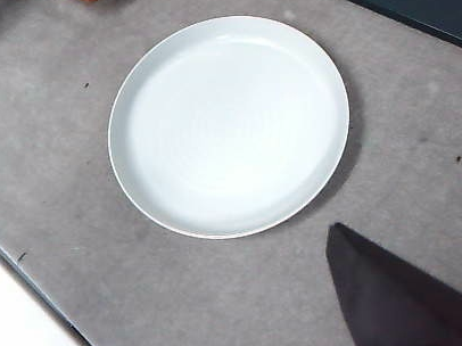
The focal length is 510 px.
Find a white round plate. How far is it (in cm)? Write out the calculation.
Pixel: (229, 120)
Edges: (144, 212), (313, 42)
Apparent span = √((313 - 144)² + (212 - 42)²) = 240 px
Real span ≈ 18.4 cm
Distance from the camera = focal length × real span / apparent span = 510 × 18.4 / 240 = 39.1 cm
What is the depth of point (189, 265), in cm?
37.0
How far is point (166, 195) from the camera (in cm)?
39.4
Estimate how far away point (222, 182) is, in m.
0.385
